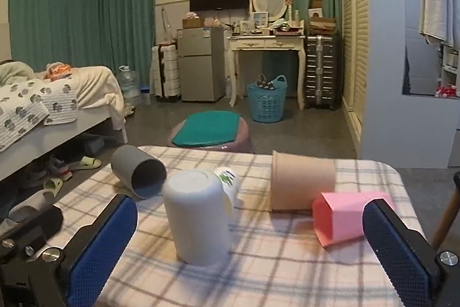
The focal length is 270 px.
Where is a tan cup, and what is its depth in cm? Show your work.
Location: (299, 178)
Endpoints: (301, 209), (304, 155)
Size in the image = sqrt((304 - 301)^2 + (209 - 155)^2) = 54 px
True size: about 7.5 cm
Distance from the camera = focal length * true size / size in the image = 270 * 7.5 / 54 = 37.5 cm
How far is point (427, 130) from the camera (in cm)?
131.0
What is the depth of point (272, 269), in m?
0.276
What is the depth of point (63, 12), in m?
2.632
